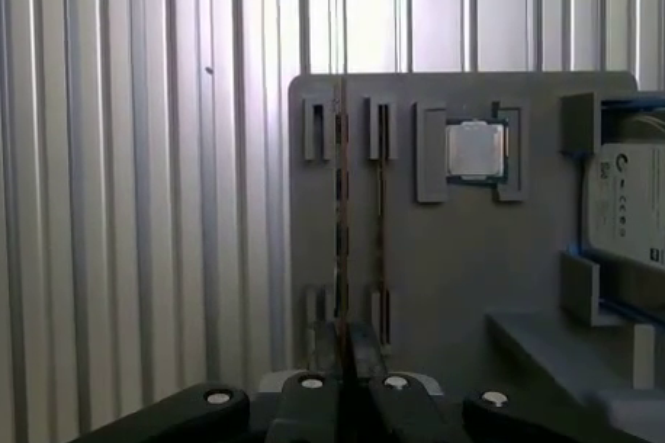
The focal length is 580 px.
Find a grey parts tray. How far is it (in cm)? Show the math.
Pixel: (471, 252)
Endpoints: (292, 231), (578, 231)
Span in pixels = 578 - 292 = 286 px
True span ≈ 17.0 cm
Depth = focal length · true span / span in pixels = 580 · 17.0 / 286 = 34.5 cm
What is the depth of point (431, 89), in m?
0.34
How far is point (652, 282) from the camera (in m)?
0.27
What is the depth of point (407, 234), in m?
0.34
